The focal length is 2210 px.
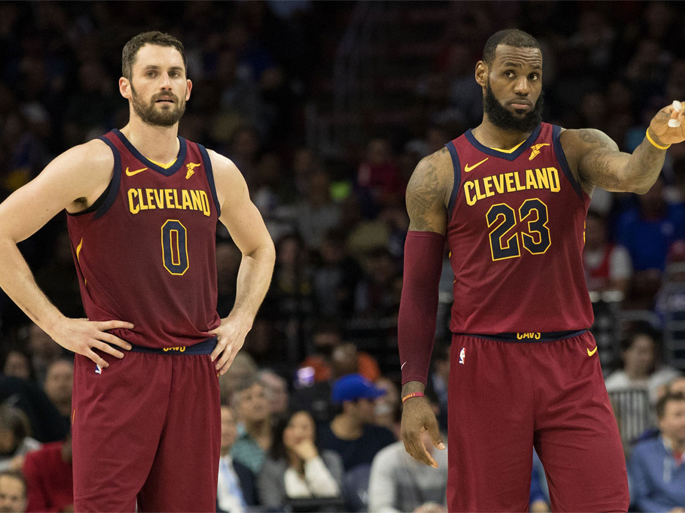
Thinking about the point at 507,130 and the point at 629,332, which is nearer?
the point at 507,130

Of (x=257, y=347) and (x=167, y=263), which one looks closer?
(x=167, y=263)

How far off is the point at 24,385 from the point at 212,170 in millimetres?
9888

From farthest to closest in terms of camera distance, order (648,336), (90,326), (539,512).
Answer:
(648,336) → (539,512) → (90,326)

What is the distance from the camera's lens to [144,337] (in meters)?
9.64

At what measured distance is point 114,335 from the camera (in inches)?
376

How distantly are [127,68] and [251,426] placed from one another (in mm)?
9226

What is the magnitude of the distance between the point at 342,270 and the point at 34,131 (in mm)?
6405

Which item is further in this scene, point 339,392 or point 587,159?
point 339,392

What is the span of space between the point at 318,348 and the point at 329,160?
23.3 feet

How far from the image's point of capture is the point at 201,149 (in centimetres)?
1049

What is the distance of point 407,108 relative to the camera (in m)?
32.9

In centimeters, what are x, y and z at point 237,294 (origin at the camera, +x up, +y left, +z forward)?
(-19, 52, 1084)

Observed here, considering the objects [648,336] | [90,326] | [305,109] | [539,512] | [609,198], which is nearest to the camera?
[90,326]

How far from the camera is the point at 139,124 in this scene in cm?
1002

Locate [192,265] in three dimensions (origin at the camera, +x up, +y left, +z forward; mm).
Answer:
(-42, 672, 9868)

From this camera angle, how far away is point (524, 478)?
9921 mm

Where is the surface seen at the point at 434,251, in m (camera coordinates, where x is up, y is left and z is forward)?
(0.03, -0.44, 10.46)

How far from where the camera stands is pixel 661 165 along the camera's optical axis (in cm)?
955

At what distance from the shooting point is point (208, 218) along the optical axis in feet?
33.0

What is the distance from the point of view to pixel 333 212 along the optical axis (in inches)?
1093

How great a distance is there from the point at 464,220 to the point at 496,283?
358 mm

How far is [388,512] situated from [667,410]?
274 centimetres
